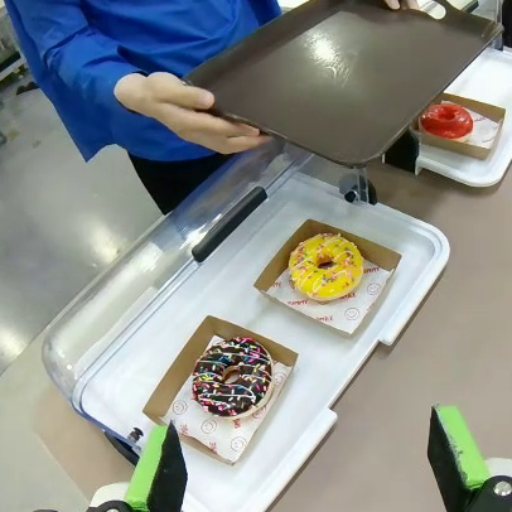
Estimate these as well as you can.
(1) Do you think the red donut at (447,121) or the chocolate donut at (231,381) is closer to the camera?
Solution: the chocolate donut
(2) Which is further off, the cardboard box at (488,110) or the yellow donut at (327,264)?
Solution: the cardboard box
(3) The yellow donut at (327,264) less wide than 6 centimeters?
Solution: no
